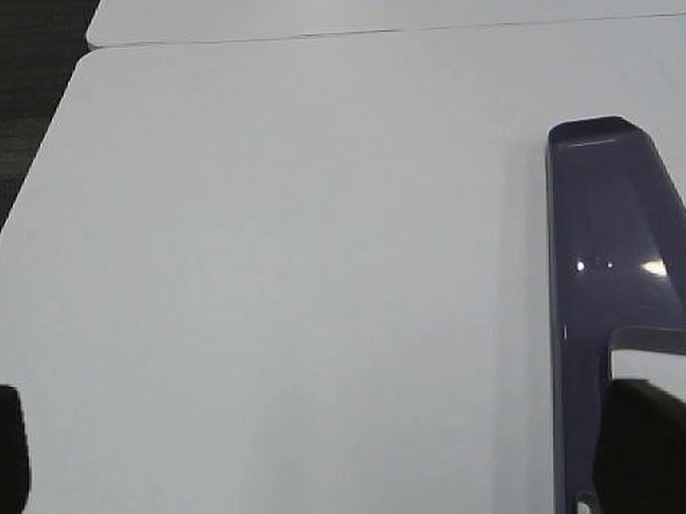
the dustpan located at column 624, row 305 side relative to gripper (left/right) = Right
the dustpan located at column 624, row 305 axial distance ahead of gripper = 11.8 inches
